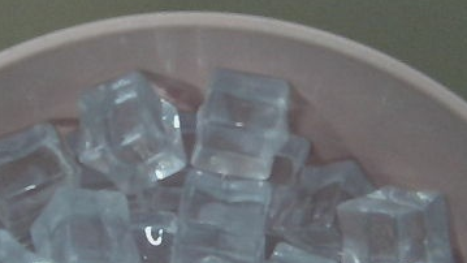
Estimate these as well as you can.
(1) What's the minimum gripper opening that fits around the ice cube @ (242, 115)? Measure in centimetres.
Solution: 2.5
